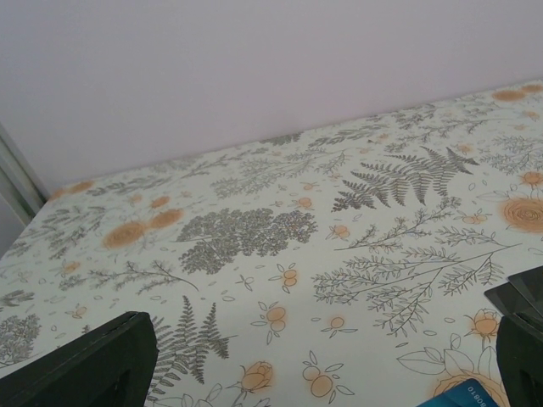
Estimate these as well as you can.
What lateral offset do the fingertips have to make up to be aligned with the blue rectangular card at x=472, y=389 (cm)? Right: 7.6 cm
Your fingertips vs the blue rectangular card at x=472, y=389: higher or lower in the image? Higher
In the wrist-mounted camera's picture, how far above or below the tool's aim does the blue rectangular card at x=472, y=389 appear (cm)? Down: 9.5 cm
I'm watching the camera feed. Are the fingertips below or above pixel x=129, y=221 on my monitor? Below
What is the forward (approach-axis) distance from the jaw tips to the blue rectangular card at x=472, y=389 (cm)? Around 5.9 cm
